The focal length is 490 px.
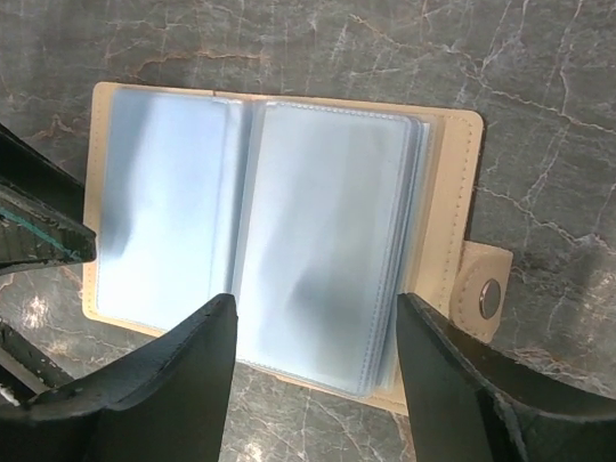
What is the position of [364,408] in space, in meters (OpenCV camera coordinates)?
(0.021, 0.065, 0.177)

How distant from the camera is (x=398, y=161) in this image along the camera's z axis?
0.154 m

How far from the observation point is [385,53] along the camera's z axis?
168 mm

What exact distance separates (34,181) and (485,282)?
0.180 m

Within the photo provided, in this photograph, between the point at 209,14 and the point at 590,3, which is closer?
the point at 590,3

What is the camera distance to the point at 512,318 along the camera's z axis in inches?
6.07

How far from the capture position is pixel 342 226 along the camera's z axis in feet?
0.537

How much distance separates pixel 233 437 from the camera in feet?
0.663

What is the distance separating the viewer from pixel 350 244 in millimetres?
163

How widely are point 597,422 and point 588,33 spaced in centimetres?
13.8

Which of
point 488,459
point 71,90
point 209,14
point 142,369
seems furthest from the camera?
point 71,90

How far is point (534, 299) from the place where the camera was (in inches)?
5.96

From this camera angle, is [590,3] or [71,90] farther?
[71,90]

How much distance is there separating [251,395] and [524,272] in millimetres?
114

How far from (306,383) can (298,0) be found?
14.2 cm

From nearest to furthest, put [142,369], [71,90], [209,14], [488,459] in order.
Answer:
[488,459]
[142,369]
[209,14]
[71,90]

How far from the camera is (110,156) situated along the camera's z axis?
208 millimetres

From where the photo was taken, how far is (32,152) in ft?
0.670

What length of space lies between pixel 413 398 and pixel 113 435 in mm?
80

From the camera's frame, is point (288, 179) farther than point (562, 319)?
Yes

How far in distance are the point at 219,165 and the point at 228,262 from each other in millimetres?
37

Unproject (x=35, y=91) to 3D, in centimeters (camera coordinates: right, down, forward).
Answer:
(-13.1, -6.7, 24.2)

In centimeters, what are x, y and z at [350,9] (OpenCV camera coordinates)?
(1.5, -7.7, 17.3)
